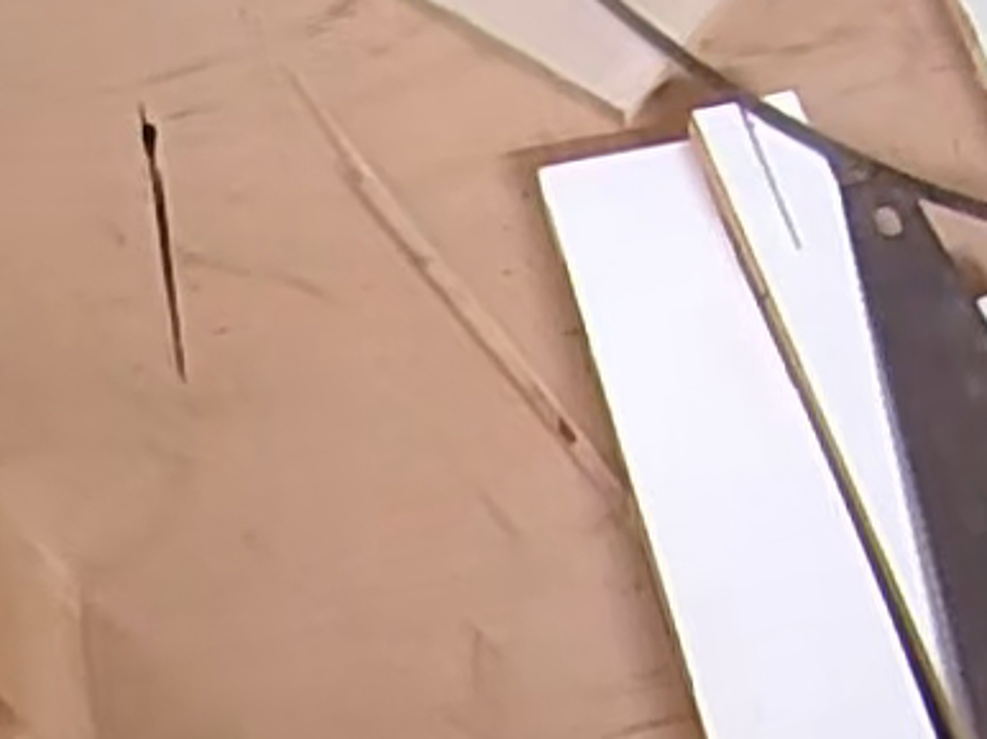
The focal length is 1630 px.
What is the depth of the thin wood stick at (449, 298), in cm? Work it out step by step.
Edge pixels: (285, 77), (621, 497)
Real size ≈ 29.2 cm
Size in the image = √((621 - 285)² + (497 - 77)²) = 538 px
Distance from the camera = focal length · real size / size in the image = 1630 · 29.2 / 538 = 88.5 cm
